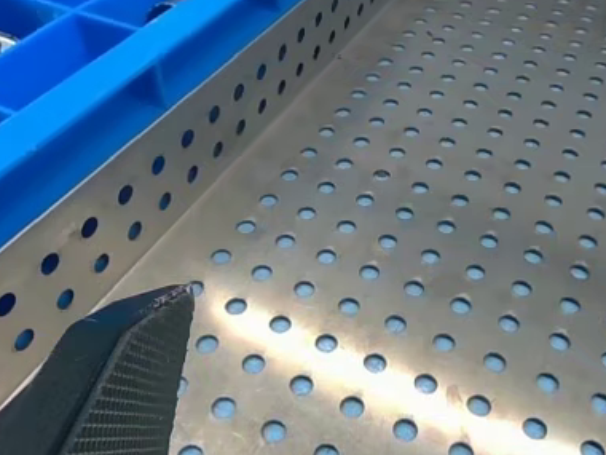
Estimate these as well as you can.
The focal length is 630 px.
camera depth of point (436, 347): 0.194 metres
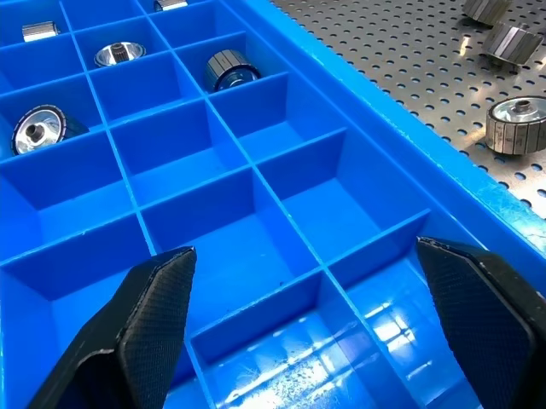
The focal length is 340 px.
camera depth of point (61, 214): 0.175 metres
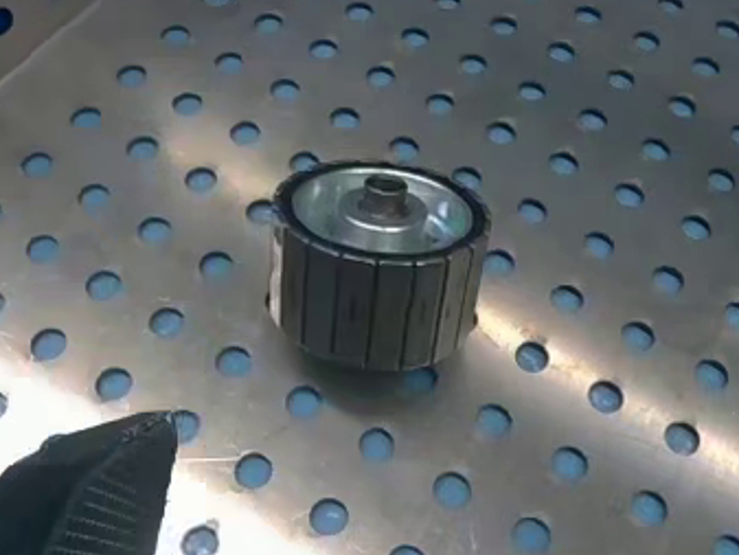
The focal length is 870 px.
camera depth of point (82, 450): 0.083 metres
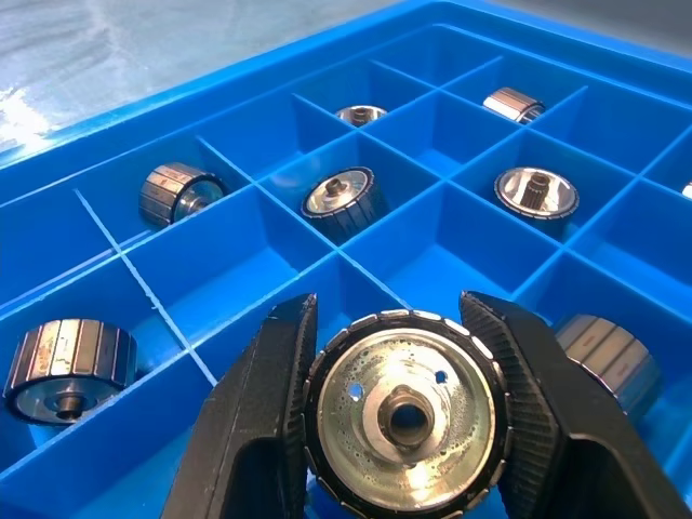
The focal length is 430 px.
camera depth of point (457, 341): 0.078 metres
